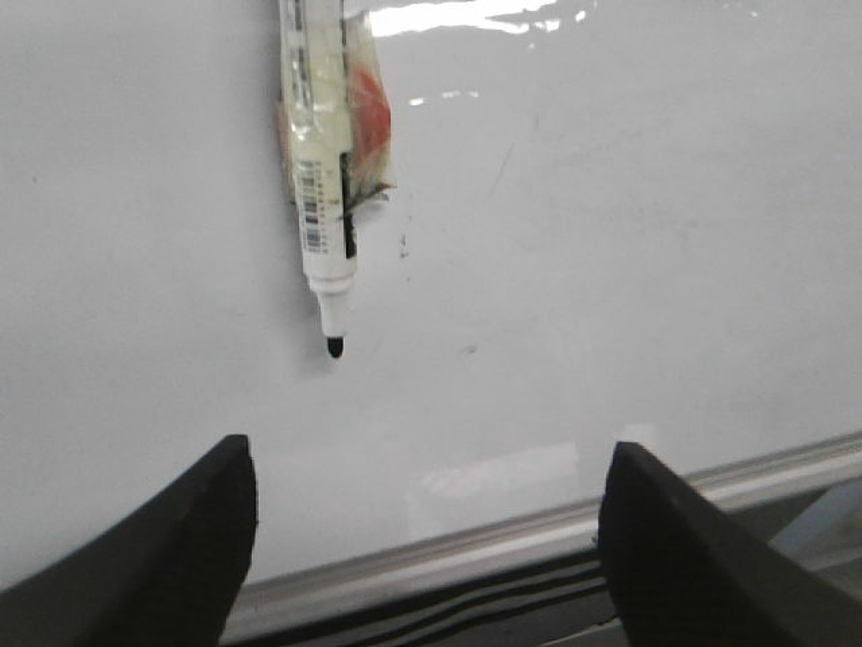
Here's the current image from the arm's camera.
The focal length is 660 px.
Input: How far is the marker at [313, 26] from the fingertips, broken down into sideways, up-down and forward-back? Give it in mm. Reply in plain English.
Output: Move the gripper 26 mm left, 76 mm up and 70 mm forward.
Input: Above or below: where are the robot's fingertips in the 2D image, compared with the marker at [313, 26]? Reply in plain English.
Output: The robot's fingertips appear below the marker at [313, 26] in the 2D image.
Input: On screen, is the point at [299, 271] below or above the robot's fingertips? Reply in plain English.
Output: The point at [299, 271] appears above the robot's fingertips in the photo.
